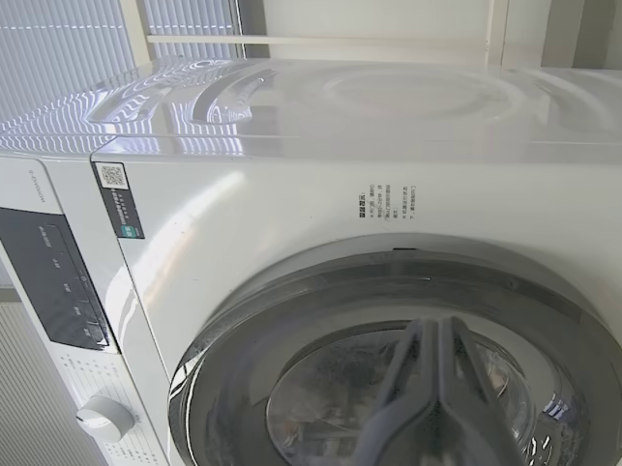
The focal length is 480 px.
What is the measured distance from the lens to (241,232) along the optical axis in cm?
38.7

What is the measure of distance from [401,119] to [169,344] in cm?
29.2

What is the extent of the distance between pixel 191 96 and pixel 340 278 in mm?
270

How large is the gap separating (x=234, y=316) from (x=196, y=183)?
10.5cm

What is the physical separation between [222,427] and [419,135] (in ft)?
1.065

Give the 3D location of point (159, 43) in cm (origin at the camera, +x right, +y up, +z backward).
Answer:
(-29.3, 37.7, -103.7)

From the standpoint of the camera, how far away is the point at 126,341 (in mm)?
476

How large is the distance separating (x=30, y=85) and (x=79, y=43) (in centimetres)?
15.0

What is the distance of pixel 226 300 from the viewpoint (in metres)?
0.424

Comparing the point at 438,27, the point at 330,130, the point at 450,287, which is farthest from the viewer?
the point at 438,27

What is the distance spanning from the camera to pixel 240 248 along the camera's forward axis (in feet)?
1.295

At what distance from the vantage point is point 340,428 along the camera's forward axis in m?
0.488

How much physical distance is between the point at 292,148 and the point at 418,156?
0.093 meters

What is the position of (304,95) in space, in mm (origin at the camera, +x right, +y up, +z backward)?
(-5, 136, -487)

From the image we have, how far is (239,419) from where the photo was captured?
46.7cm

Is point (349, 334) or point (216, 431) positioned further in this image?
point (216, 431)

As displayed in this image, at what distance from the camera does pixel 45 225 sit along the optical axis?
16.68 inches

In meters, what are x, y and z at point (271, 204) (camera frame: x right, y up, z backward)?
(-0.028, 0.021, -0.369)

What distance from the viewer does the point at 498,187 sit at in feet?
1.081

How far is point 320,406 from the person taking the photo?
472mm

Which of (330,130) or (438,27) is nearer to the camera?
(330,130)

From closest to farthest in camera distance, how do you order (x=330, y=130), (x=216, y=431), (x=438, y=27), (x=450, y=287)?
(x=450, y=287) < (x=330, y=130) < (x=216, y=431) < (x=438, y=27)

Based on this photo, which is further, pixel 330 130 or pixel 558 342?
pixel 330 130
